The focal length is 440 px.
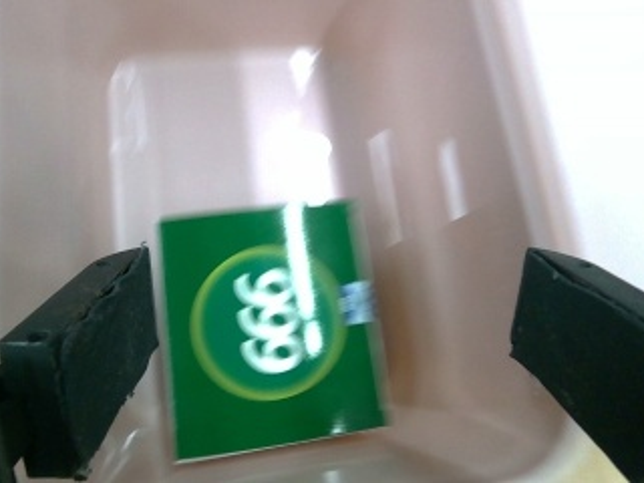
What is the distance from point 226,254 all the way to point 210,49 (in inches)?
5.58

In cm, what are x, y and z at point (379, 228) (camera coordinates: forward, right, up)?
(24.2, 3.1, 0.7)

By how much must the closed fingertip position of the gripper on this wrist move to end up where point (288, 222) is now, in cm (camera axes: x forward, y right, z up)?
(7.8, -1.7, 1.5)

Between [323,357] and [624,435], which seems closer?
[624,435]

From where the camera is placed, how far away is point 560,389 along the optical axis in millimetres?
85

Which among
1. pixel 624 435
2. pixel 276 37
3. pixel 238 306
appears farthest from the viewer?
pixel 276 37

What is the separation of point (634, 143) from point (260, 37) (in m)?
0.251

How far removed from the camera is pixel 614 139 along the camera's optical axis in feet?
0.968

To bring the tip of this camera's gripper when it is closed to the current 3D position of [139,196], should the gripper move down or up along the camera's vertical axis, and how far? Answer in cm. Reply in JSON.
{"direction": "up", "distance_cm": 3.1}

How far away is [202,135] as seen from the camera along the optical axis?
24.6 centimetres

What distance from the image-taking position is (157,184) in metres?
0.236

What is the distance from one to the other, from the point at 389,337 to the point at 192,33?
0.202 meters

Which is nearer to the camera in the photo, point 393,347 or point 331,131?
point 393,347

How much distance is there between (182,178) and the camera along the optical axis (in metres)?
0.239

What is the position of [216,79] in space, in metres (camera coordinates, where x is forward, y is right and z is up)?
(0.254, -0.063, 0.096)

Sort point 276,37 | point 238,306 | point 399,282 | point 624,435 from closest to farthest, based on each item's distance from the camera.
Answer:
1. point 624,435
2. point 238,306
3. point 399,282
4. point 276,37

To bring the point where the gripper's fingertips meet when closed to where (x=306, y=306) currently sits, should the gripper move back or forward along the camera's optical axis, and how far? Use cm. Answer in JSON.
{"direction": "forward", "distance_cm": 7.2}

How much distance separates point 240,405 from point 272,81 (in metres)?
0.184

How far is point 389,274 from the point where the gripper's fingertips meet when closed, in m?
0.128

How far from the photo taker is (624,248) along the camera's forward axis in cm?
28.1

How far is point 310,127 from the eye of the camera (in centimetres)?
25.9

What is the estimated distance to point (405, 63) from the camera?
219 millimetres

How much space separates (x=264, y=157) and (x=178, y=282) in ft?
0.336

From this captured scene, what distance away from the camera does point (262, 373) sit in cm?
17.6

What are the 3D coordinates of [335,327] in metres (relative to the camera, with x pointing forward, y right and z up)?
(0.185, 0.005, -0.036)

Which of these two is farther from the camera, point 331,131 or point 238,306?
point 331,131

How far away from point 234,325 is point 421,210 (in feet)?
0.342
